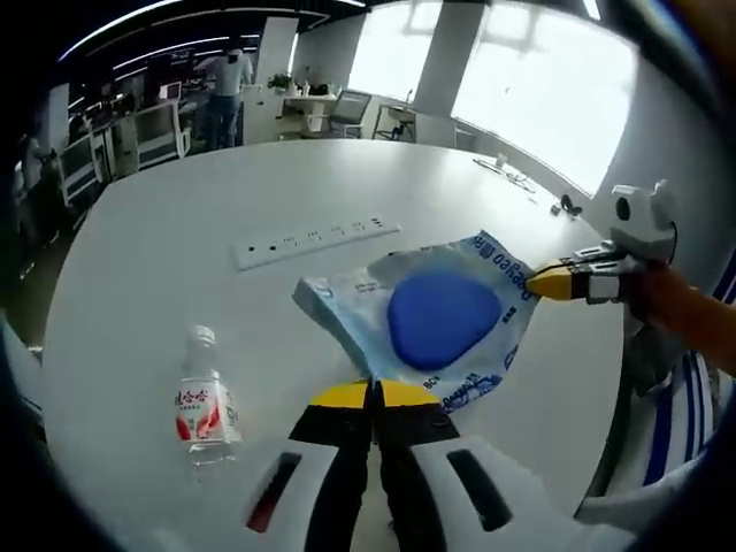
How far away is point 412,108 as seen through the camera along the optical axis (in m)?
2.53

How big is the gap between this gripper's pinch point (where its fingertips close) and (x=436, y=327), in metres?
0.05

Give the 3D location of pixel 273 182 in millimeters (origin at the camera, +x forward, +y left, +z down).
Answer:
(485, 230, -208)

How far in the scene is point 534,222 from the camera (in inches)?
27.93

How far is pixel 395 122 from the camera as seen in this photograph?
2551 millimetres

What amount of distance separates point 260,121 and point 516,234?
285.3cm

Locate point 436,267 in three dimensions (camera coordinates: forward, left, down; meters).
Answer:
(0.190, -0.049, -0.006)

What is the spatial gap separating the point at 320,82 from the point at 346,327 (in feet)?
18.24

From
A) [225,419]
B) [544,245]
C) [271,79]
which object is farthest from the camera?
[271,79]

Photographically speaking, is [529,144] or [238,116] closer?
[529,144]

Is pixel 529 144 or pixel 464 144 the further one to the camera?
pixel 464 144

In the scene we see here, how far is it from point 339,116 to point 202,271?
2.50m

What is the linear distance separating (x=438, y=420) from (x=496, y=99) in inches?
108.21

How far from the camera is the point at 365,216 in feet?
1.48

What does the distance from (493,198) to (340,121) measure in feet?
6.76

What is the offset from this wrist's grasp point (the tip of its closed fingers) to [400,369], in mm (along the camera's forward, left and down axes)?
(7, -17, 4)

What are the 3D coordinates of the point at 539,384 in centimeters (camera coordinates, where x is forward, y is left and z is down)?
(25.8, -23.3, 15.6)

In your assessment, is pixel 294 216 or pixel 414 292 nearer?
pixel 414 292

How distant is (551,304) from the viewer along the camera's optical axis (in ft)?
1.30

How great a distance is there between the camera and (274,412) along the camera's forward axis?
0.18 metres

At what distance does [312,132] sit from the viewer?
2594 mm

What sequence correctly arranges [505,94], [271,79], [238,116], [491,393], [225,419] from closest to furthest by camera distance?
[225,419] < [491,393] < [505,94] < [238,116] < [271,79]

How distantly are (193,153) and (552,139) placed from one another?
3406 millimetres

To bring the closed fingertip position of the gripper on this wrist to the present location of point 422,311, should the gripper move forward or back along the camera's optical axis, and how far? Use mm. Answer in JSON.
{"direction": "forward", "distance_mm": 34}

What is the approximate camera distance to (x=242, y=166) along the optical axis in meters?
0.53

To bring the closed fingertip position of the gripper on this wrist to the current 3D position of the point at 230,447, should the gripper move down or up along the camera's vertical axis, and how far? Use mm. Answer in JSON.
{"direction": "down", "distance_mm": 75}

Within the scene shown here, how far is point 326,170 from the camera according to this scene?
1.900 ft
